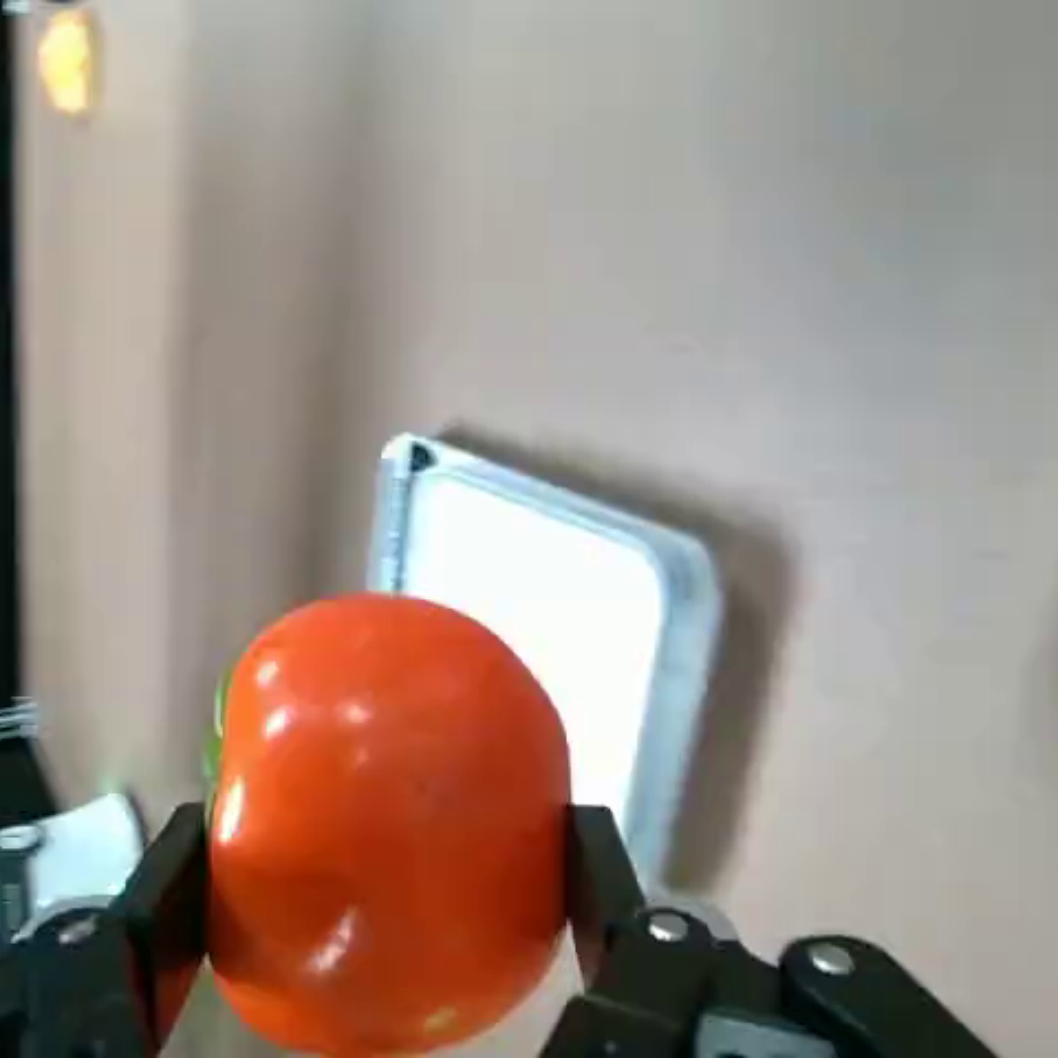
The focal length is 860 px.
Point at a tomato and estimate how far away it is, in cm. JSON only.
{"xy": [389, 818], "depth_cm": 12.0}
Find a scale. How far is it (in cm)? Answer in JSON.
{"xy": [552, 616], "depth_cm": 30.9}
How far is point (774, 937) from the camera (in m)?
0.286
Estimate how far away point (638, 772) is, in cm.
29.1
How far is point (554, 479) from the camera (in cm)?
35.6
